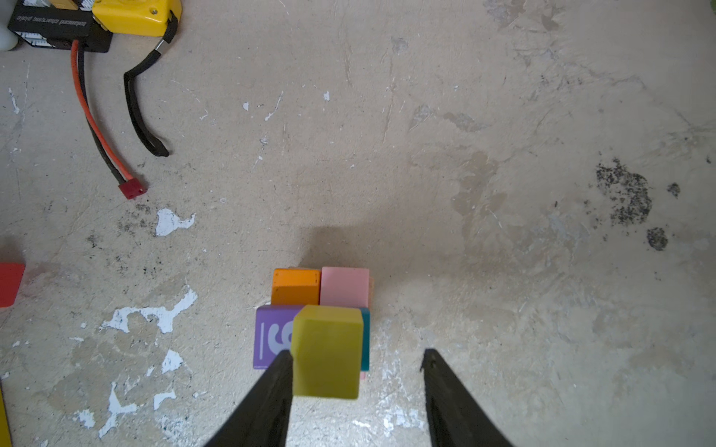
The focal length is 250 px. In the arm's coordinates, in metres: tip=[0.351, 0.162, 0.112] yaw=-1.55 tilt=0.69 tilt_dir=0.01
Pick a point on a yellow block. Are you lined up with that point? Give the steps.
Yellow block: at (327, 350)
Going straight down, the gripper lands at: (354, 360)
Offset right in the image ≈ -0.011 m
Offset up in the image ≈ 0.003 m
Image right, in the arm's axes = (cos(yaw), sin(yaw)) = (cos(-1.55), sin(-1.55)) = (0.021, -1.000)
Image up, in the arm's axes = (-sin(yaw), cos(yaw)) = (1.000, 0.021)
Move = offset right * image right + offset up * image up = -0.011 * (0.021, -1.000) + 0.003 * (1.000, 0.021) = (0.003, 0.011) m
Target = tip + move = (0.351, 0.162) + (0.003, 0.011) = (0.354, 0.173) m
Distance to move = sqrt(0.003^2 + 0.011^2) = 0.011 m
Lined up (within 0.02 m)? 0.011 < 0.02, so yes
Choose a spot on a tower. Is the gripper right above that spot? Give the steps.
Tower: at (306, 289)
Going straight down, the gripper lands at: (354, 360)
Offset right in the image ≈ -0.028 m
Offset up in the image ≈ 0.025 m
Image right, in the arm's axes = (cos(yaw), sin(yaw)) = (cos(-1.55), sin(-1.55)) = (0.021, -1.000)
Image up, in the arm's axes = (-sin(yaw), cos(yaw)) = (1.000, 0.021)
Move = offset right * image right + offset up * image up = -0.028 * (0.021, -1.000) + 0.025 * (1.000, 0.021) = (0.024, 0.029) m
Target = tip + move = (0.351, 0.162) + (0.024, 0.029) = (0.375, 0.191) m
Distance to move = sqrt(0.024^2 + 0.029^2) = 0.038 m
Lined up (within 0.02 m)? 0.038 >= 0.02, so no
